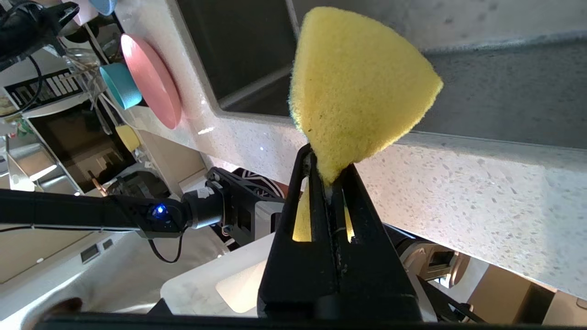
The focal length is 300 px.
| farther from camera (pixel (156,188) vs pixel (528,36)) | pixel (156,188) |
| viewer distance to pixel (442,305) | 0.365 m |
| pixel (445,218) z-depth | 0.250 m |
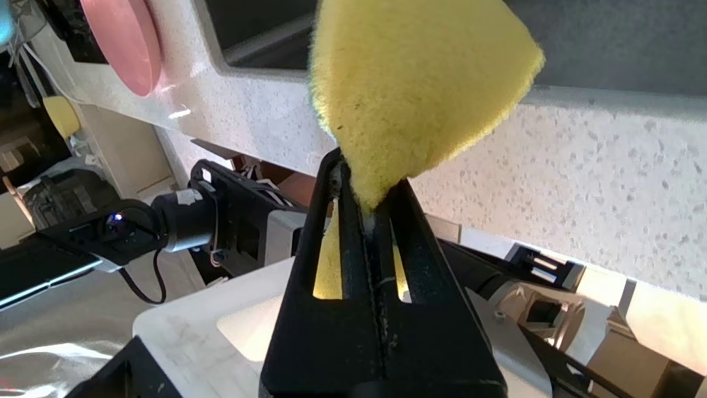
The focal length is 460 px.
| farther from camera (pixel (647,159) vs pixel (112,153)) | pixel (112,153) |
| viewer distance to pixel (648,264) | 0.258 m |
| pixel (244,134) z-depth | 0.529 m |
